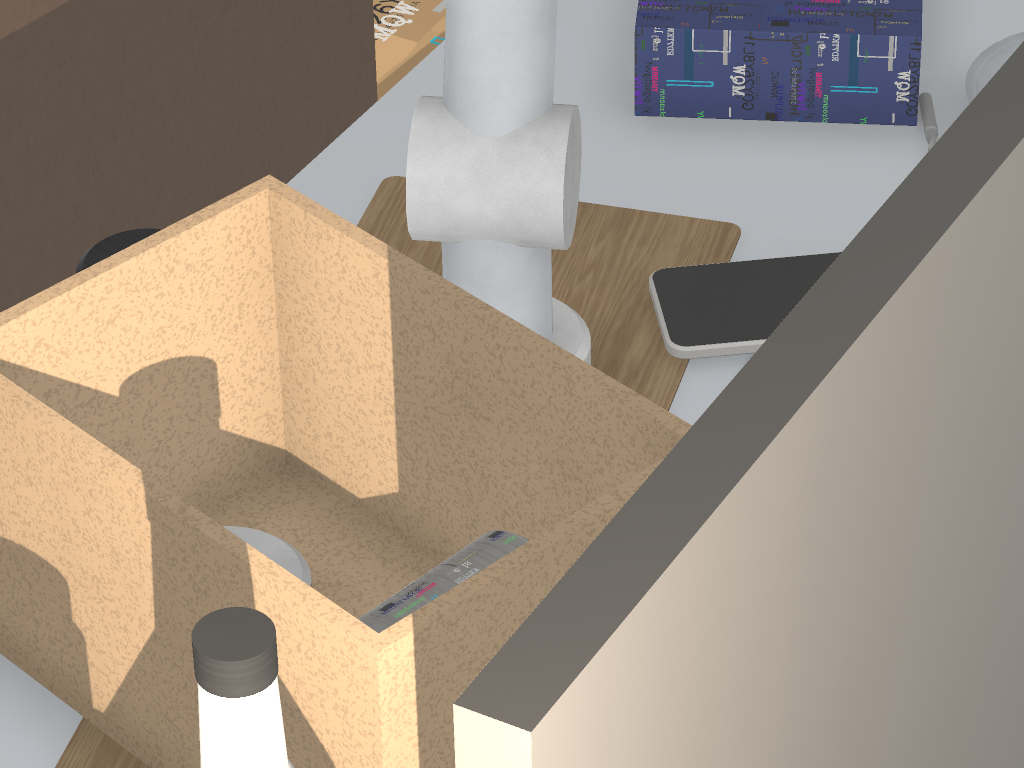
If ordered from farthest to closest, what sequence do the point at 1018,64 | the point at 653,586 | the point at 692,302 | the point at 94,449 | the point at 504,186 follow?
the point at 692,302
the point at 504,186
the point at 94,449
the point at 1018,64
the point at 653,586

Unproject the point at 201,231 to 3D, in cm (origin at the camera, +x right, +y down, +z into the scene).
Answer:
(-14.7, -7.2, 175.7)

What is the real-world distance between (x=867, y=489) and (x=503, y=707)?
18.5cm

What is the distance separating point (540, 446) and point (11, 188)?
2.933ft

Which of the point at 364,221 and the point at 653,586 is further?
the point at 364,221

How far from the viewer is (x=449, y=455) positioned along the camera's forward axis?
176.0 centimetres

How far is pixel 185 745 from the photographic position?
1663mm

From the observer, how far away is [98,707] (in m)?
1.712

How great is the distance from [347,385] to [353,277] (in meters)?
0.069

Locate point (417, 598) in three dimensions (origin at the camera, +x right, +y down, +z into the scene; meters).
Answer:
(-0.041, 0.094, 1.614)

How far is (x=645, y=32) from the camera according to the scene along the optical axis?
6.918 feet

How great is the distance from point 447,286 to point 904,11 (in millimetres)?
509

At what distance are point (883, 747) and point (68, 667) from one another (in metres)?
0.732

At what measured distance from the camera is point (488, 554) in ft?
5.356

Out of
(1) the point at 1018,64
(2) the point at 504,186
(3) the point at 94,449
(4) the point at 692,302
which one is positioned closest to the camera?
(1) the point at 1018,64

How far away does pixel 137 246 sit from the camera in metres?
1.739

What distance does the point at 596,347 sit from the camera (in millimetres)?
1957

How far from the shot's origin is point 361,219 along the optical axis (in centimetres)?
205.9

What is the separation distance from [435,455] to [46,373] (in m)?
0.190

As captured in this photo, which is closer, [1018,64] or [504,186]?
[1018,64]

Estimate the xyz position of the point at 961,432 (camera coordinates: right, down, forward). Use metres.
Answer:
(0.126, 0.014, 1.036)

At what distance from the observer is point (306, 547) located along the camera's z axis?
1.822 metres

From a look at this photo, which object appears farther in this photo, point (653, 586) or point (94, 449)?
point (94, 449)
